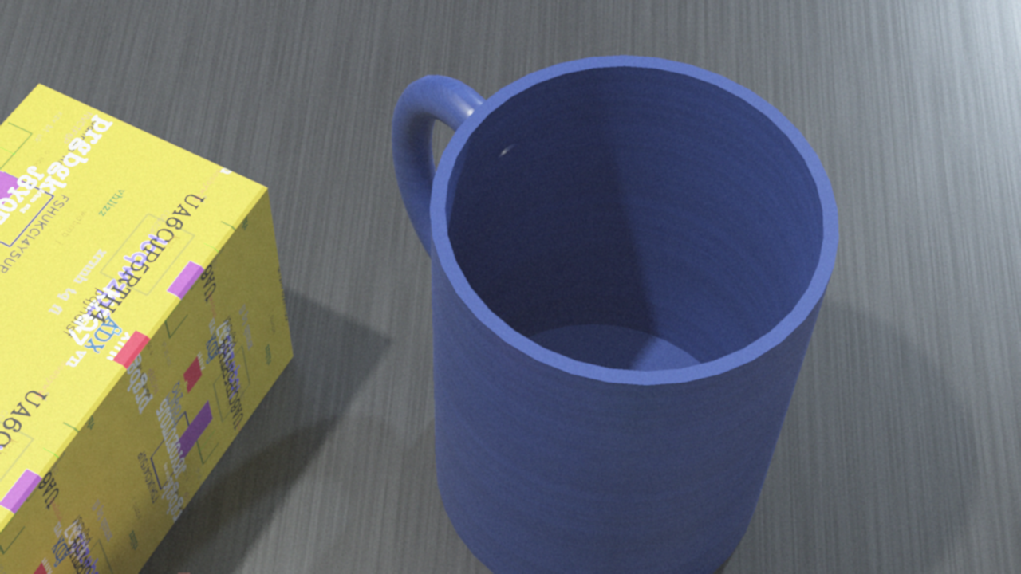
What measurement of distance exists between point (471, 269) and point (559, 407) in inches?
2.77

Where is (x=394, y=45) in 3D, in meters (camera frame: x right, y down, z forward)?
(-0.035, -0.072, 0.506)

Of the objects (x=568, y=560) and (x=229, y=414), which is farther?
(x=229, y=414)

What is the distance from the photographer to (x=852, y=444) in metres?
0.434

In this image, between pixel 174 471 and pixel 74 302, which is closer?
pixel 74 302

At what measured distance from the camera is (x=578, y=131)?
1.244ft

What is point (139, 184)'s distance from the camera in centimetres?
38.2

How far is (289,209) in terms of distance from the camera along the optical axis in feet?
1.545

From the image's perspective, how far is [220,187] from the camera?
0.382 m

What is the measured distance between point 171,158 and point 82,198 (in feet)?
0.072

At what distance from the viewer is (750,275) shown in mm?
396

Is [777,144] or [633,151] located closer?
[777,144]

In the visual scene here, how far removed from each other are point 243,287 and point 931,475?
179 millimetres

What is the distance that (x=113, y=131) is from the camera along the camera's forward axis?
1.280 ft

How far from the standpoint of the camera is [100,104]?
0.490m

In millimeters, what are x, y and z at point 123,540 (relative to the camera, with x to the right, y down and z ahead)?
(-89, 58, 391)

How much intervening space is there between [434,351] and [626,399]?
0.217ft
